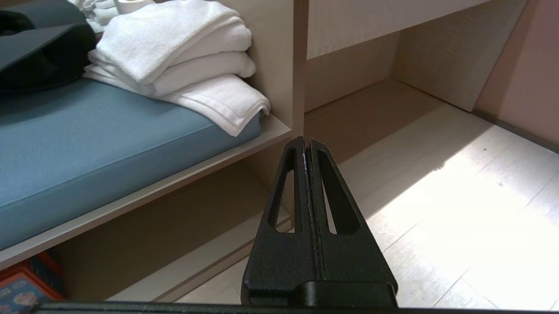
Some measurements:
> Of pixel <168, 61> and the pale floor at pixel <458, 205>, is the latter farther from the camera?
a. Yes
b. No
a
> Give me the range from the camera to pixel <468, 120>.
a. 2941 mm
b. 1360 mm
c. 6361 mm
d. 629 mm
b
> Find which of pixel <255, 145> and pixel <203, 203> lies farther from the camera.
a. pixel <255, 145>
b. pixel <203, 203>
b
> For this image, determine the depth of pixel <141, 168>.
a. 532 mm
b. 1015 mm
a
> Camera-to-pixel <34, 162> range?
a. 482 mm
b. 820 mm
a
